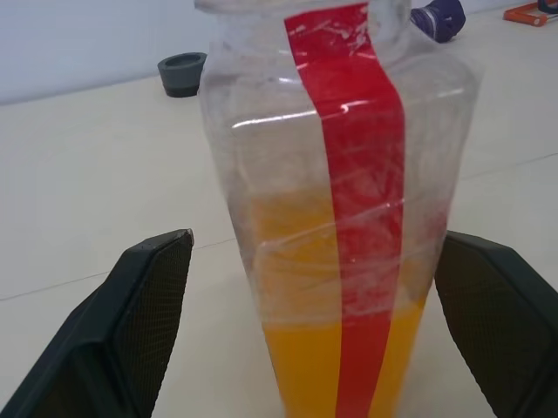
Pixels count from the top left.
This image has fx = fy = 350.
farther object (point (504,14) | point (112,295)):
point (504,14)
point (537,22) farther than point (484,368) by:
409 mm
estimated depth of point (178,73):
411 mm
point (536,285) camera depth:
64 mm
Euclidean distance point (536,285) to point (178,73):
427 mm
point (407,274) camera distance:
74 mm
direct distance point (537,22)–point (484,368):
600 mm
